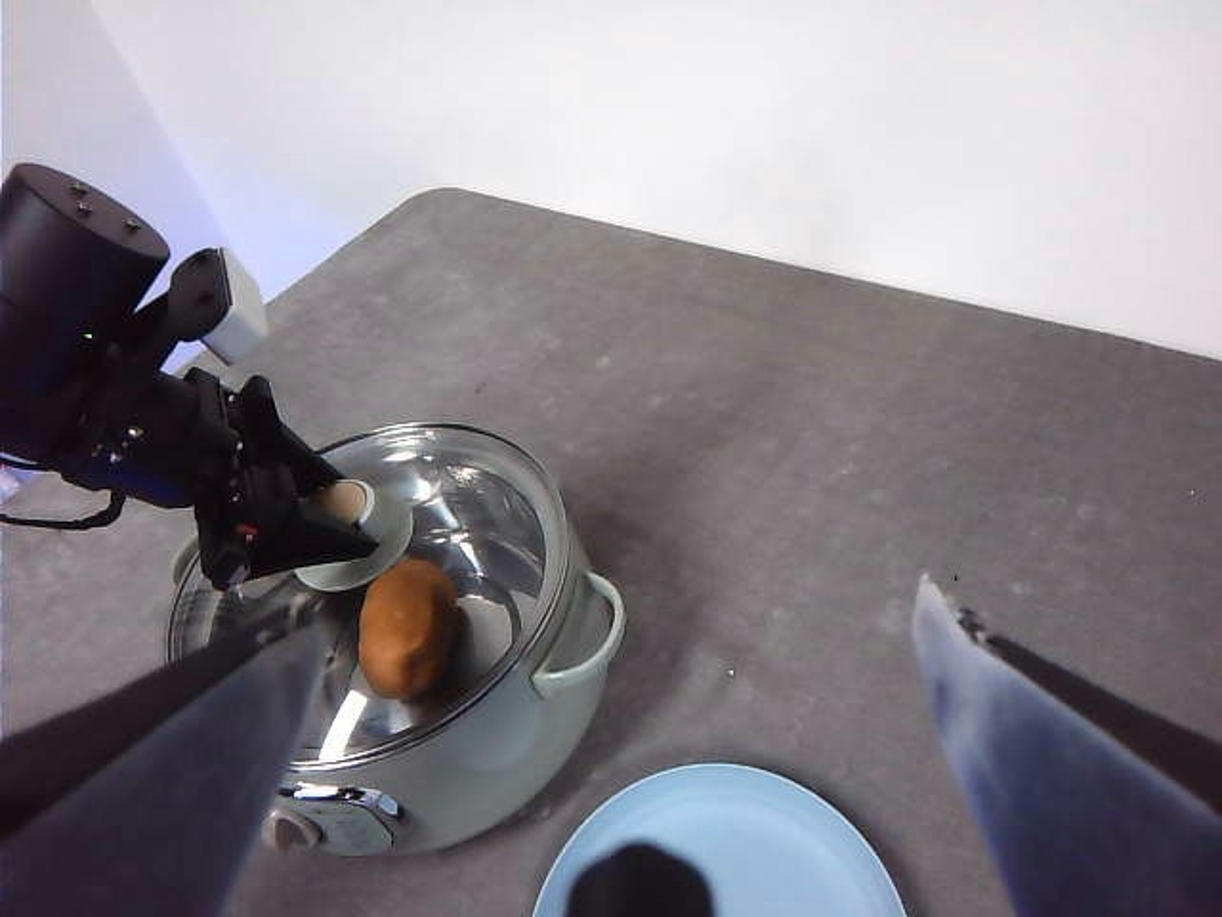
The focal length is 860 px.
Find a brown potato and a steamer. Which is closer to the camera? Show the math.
Brown potato: pixel (405, 627), depth ≈ 50.7 cm
Steamer: pixel (480, 755), depth ≈ 46.0 cm
Depths: 46.0 < 50.7
Closer: steamer
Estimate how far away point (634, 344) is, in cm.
82.3
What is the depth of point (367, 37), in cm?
99.7
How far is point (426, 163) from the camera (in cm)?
109.7
